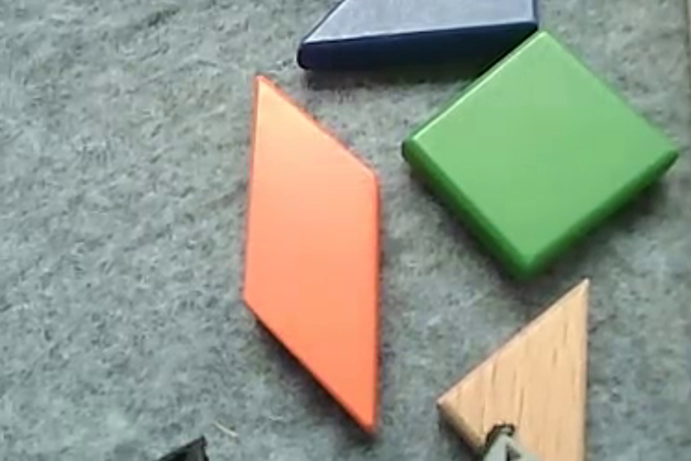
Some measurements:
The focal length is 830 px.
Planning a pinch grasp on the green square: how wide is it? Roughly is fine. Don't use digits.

four centimetres

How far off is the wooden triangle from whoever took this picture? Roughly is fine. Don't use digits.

fifteen centimetres

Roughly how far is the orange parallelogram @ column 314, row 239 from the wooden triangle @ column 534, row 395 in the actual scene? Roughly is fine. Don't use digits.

five centimetres

